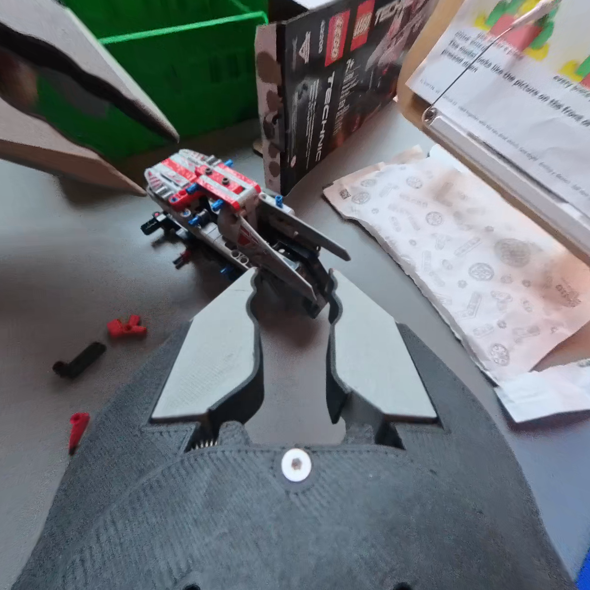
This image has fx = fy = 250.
1. how far away is the point at (456, 519) from the camera in this shot
Options: 8.1 centimetres | 4.3 centimetres
4.3 centimetres
2. Guess how far the point at (54, 109) is from the lens.
Options: 51.7 centimetres | 79.3 centimetres | 22.0 centimetres | 33.7 centimetres
22.0 centimetres
3. closest to cam between the point at (520, 118) and the point at (231, 521)?
Options: the point at (520, 118) | the point at (231, 521)
the point at (231, 521)
4. Estimate the camera's range to the point at (430, 51).
Options: 24.2 centimetres | 15.6 centimetres
24.2 centimetres
5. Between the point at (54, 109) and the point at (504, 124), what's the distance?
Options: 39.4 centimetres | 66.5 centimetres
39.4 centimetres
